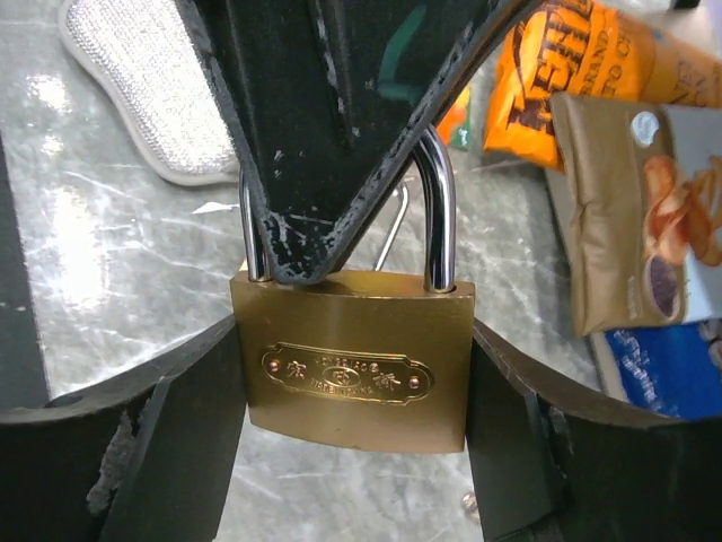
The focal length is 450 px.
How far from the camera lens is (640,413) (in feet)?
0.224

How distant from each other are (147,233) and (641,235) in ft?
1.212

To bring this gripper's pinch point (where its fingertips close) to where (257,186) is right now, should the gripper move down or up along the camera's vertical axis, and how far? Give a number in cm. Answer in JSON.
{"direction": "up", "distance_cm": 3.6}

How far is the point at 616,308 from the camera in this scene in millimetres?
341

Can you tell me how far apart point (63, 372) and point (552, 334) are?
364 millimetres

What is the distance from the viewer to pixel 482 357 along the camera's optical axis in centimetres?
10.8

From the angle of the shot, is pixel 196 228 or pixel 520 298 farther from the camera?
pixel 520 298

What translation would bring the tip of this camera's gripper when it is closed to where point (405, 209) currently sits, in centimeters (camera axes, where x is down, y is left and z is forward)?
(-6.6, -3.4, 20.5)

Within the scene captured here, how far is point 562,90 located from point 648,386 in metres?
0.244

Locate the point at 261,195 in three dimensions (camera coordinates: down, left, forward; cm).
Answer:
(-1.6, 2.3, 9.6)

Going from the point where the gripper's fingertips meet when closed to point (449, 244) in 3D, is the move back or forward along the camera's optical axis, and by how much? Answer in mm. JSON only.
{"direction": "back", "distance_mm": 40}

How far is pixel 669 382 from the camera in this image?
34.1cm

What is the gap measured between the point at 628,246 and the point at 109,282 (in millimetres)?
378

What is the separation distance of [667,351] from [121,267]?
408 mm

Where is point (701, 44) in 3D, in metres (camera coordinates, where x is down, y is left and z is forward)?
(-0.227, -0.337, 0.446)

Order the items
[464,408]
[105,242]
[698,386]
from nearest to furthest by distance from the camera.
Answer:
[464,408] → [105,242] → [698,386]

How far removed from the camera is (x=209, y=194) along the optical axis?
0.310m

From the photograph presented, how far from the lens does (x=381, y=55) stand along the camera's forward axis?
7.9 cm

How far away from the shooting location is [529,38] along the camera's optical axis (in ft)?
1.140

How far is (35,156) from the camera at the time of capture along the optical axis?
280 millimetres

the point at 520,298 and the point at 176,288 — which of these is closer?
the point at 176,288

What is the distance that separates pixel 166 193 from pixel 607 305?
33.4cm

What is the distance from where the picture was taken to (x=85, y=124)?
0.291 metres

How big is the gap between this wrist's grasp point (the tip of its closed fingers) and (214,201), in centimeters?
20.2

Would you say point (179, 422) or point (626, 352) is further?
point (626, 352)

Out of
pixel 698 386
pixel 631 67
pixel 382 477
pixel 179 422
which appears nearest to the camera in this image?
pixel 179 422

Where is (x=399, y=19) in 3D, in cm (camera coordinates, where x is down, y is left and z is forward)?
(-4.3, -0.5, 7.6)
